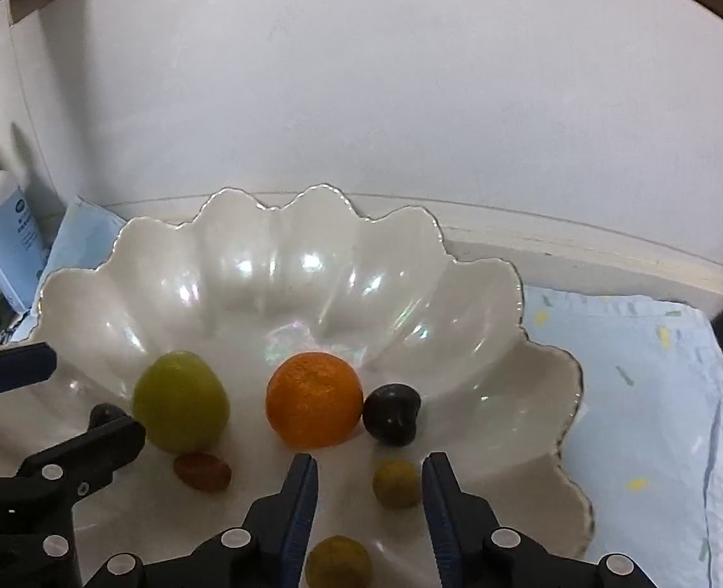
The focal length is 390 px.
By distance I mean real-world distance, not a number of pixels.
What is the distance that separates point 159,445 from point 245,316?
0.100 metres

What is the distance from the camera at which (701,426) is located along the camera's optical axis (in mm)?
171

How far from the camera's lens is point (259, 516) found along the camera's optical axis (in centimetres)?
7.7

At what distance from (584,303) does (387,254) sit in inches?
5.85

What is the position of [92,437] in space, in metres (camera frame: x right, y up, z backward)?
(-0.090, -0.043, -0.102)

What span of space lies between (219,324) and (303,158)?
0.117m

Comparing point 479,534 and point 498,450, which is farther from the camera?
point 498,450

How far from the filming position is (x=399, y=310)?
8.46 inches

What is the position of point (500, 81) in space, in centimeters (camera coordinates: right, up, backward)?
(7.6, 12.4, -19.1)

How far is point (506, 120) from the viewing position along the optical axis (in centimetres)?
20.6

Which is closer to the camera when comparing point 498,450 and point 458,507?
point 458,507

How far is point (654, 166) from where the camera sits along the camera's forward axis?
200mm

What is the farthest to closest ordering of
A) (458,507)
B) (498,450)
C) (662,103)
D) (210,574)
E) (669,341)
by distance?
(669,341) > (662,103) > (498,450) > (458,507) > (210,574)

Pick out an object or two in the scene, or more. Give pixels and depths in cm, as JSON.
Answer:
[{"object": "light blue cloth", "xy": [644, 379], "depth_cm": 20.0}, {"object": "small reddish fruit", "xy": [201, 470], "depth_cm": 15.4}, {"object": "small yellow-green fruit", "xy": [396, 483], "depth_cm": 15.1}, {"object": "orange", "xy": [314, 400], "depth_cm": 16.3}, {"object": "green apple", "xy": [180, 400], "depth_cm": 15.5}, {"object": "white scalloped bowl", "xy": [300, 251], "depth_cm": 23.8}]

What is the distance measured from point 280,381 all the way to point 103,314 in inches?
5.18

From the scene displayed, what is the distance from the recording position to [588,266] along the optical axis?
0.247 metres

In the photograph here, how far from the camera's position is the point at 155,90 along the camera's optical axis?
20.6cm

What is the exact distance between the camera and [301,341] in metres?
0.225
